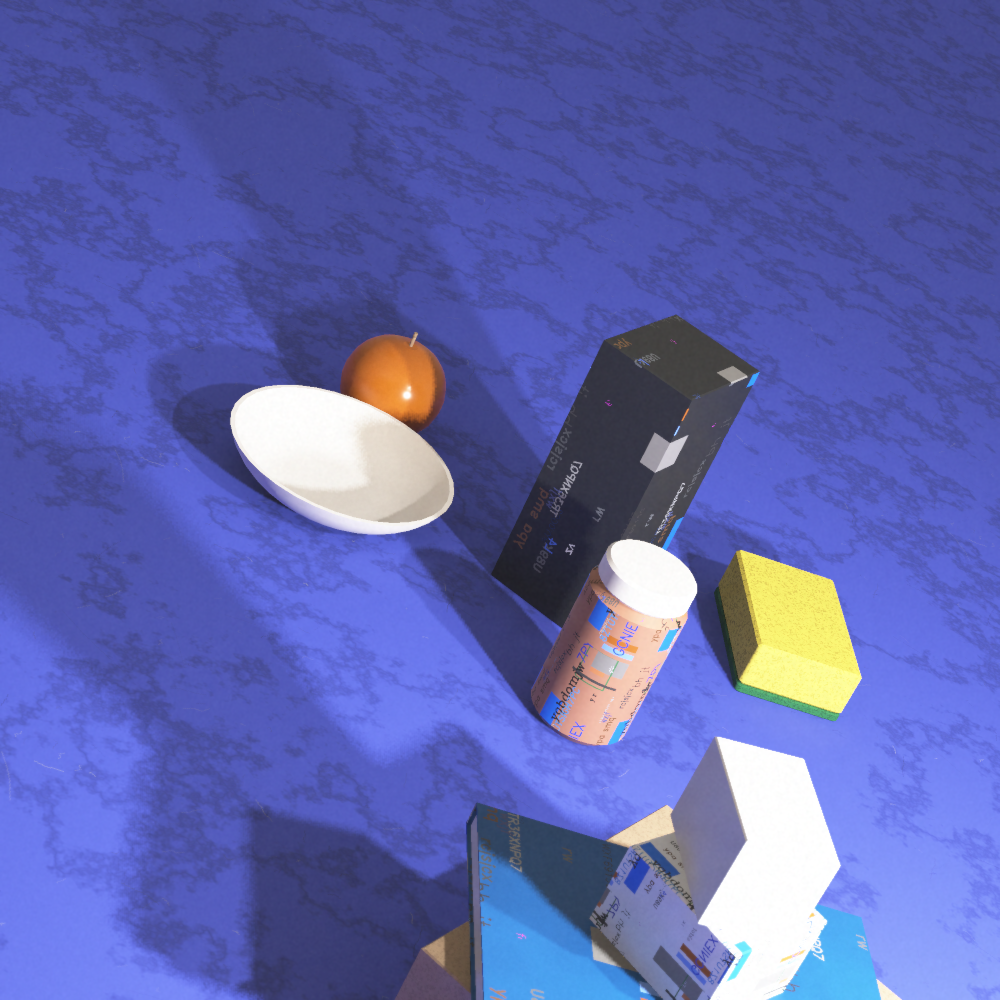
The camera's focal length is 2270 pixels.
Query: Estimate the true distance between the bowl at (340,460) and the box at (753,841).
Result: 0.57 m
Query: Depth to the box at (753,841), please.
Result: 0.95 m
Query: In the actual world, the jar at (614,643) is how far from the spot at pixel (831,979)?
Result: 0.26 m
Query: What's the z-distance of the bowl at (340,460) from the camera?
Result: 1.45 m
Query: Is the gap between the camera and the jar at (614,643) smaller than 2 m?
Result: yes
Query: How far off is the spot at pixel (566,652) from whoever took this picture?
Result: 1.28 m
